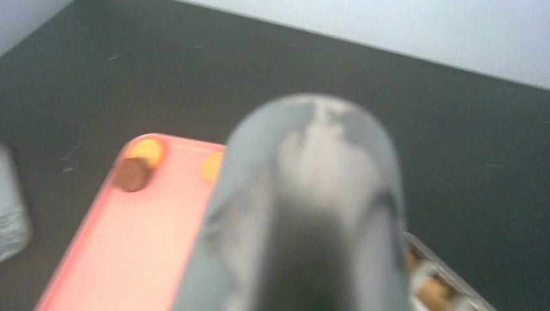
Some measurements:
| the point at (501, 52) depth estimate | 18.0 inches. |
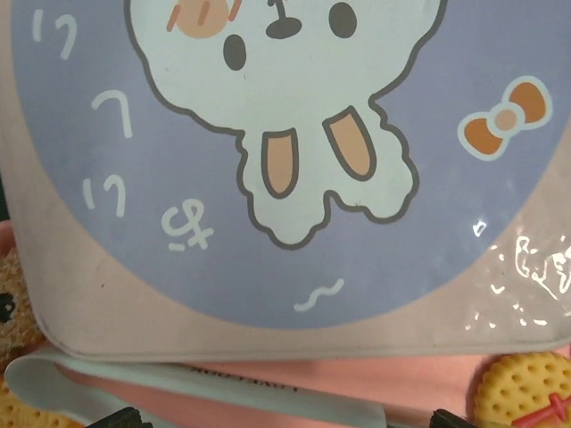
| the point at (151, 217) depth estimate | 4.7 inches. |
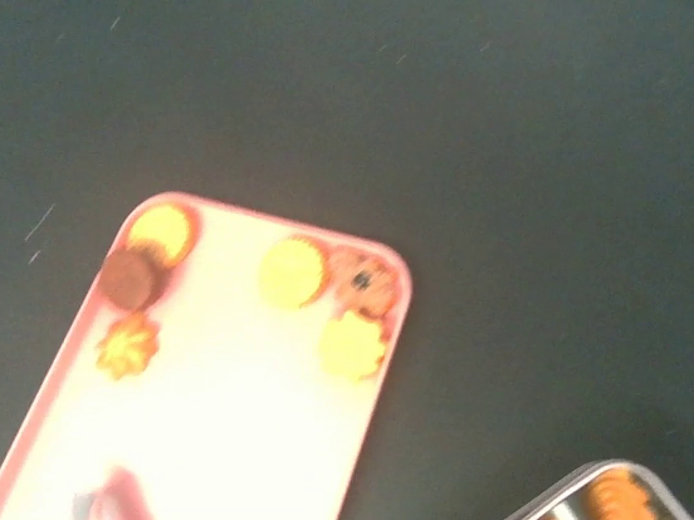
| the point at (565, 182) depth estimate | 13.9 inches. |
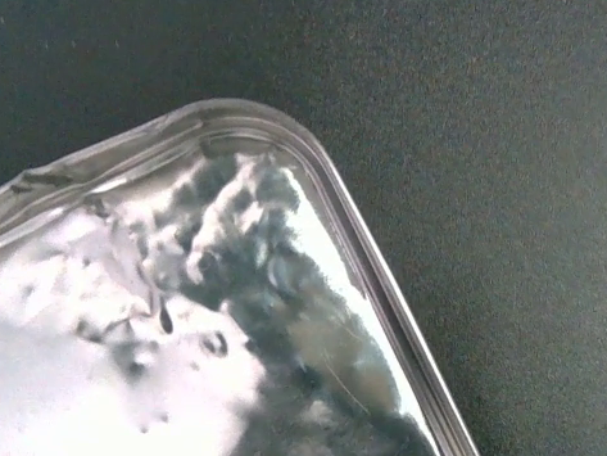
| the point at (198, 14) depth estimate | 4.4 inches. |
